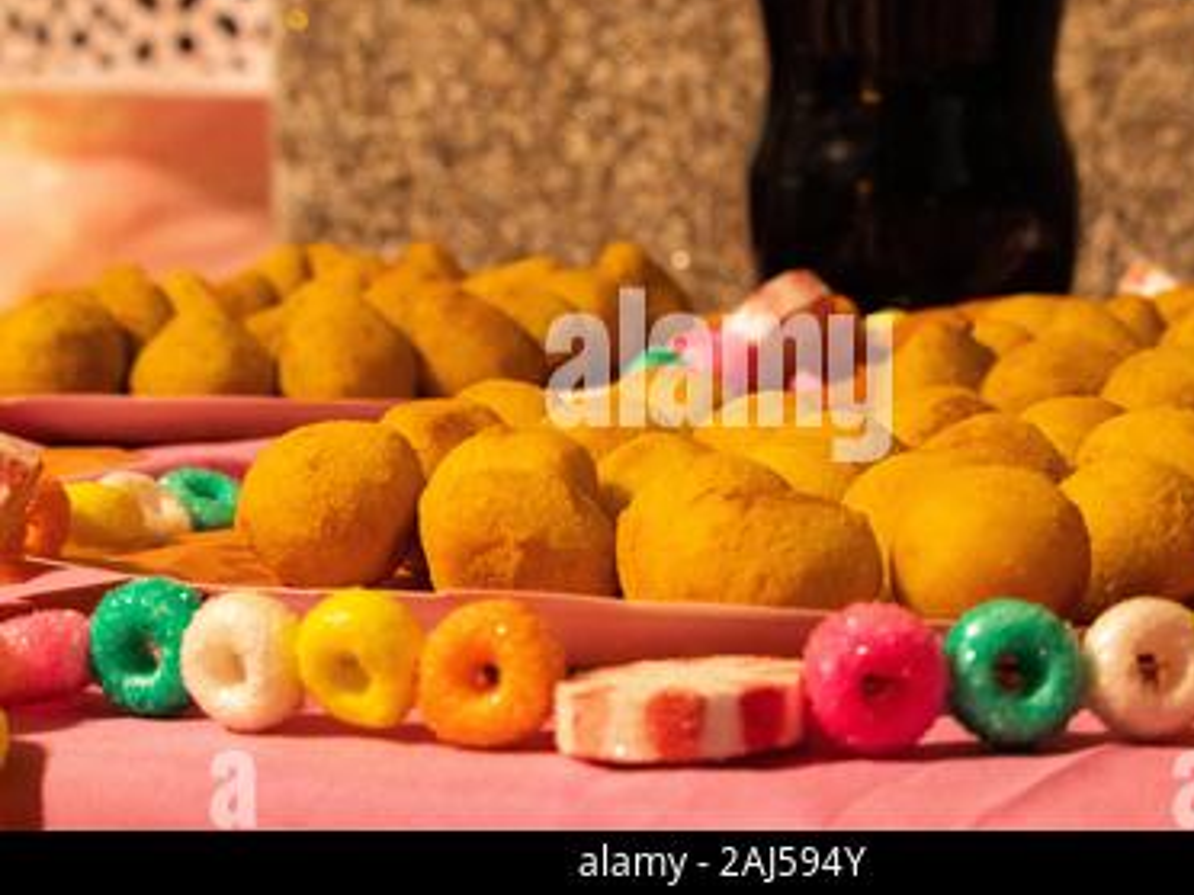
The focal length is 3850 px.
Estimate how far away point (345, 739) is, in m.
0.59
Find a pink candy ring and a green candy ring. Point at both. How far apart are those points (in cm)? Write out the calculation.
Pink candy ring: pixel (874, 678), depth ≈ 57.3 cm
Green candy ring: pixel (1015, 672), depth ≈ 58.2 cm
Difference in the image plane ≈ 2.2 cm
Depth difference = 58.2 − 57.3 = 0.9 cm
Distance = √(difference in the image plane² + depth difference²) = √(2.2² + 0.9²) = 2.4 cm
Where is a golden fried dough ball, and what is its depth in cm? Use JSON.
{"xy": [746, 550], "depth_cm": 60.6}
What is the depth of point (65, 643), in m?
0.61
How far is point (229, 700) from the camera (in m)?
0.59
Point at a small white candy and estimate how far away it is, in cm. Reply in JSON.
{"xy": [1147, 668], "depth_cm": 58.6}
